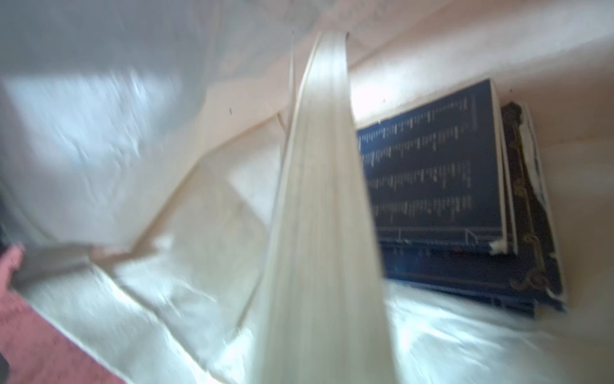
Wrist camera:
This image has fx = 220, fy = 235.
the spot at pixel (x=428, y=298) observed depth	0.210 m.
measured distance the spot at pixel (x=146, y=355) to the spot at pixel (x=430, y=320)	0.096 m.
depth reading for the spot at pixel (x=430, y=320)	0.080 m.
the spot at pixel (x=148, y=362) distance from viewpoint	0.064 m.
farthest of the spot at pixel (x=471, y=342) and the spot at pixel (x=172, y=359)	The spot at pixel (x=471, y=342).
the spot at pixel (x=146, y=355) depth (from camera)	0.064 m.
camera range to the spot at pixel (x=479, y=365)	0.060 m.
